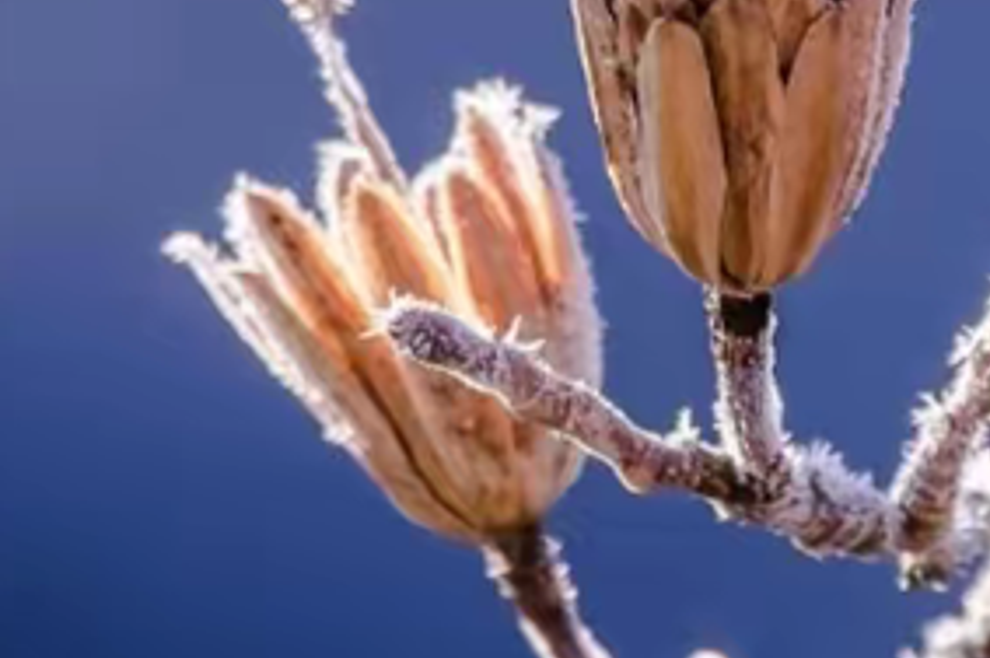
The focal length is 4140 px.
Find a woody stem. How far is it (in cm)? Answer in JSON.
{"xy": [746, 379], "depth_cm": 32.1}
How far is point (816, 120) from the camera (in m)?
0.31
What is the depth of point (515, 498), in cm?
36.5
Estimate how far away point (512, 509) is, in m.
0.36
